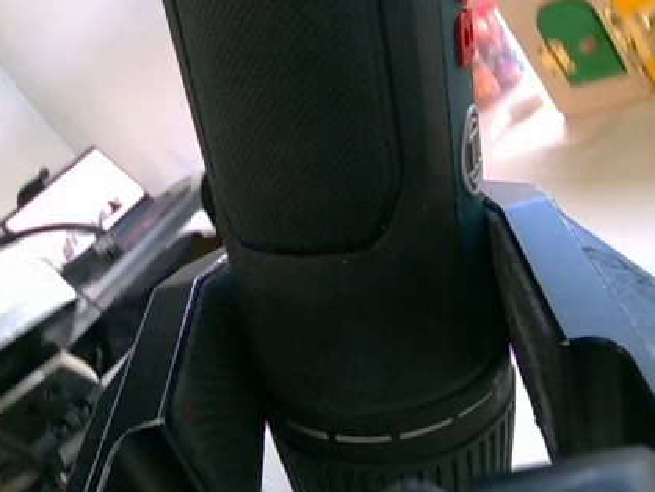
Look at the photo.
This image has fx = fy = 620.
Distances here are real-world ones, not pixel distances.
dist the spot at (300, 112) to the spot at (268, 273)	2.1 centimetres.
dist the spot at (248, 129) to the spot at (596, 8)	44.9 centimetres.
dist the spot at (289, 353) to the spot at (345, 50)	3.8 centimetres.
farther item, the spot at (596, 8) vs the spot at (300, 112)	The spot at (596, 8).
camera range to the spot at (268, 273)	7.3 centimetres.
